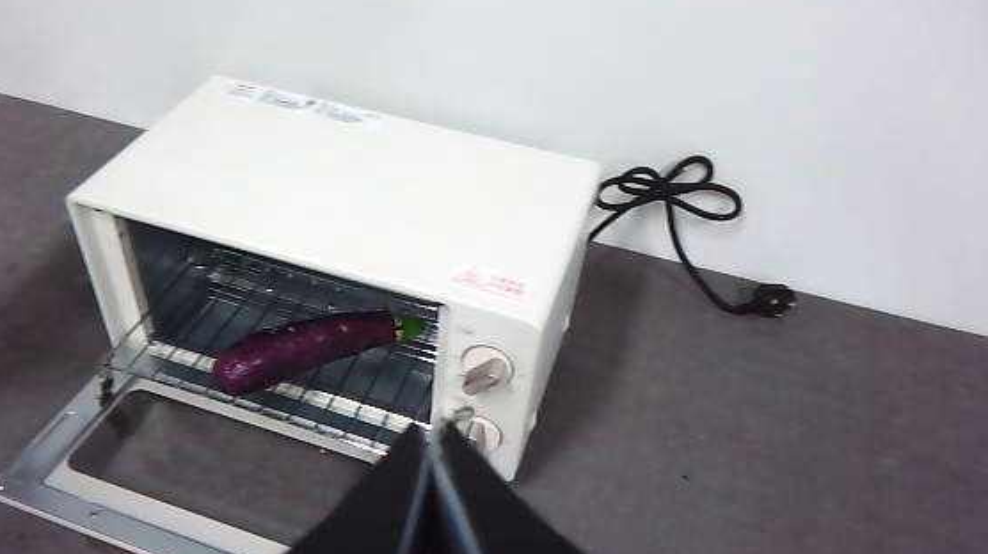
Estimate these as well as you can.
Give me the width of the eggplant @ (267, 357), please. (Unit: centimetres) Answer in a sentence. The estimated width of the eggplant @ (267, 357) is 3.6 centimetres.
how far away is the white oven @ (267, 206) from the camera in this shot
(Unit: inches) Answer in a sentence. The distance between the lens and the white oven @ (267, 206) is 23.3 inches.
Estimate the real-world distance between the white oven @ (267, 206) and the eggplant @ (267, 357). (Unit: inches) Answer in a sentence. Measured point to point, the white oven @ (267, 206) and the eggplant @ (267, 357) are 4.4 inches apart.
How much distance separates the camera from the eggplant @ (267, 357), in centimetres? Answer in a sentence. The range from the camera to the eggplant @ (267, 357) is 59.4 centimetres.
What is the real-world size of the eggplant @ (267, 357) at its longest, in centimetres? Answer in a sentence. The physical length of the eggplant @ (267, 357) comes to roughly 14.8 centimetres.
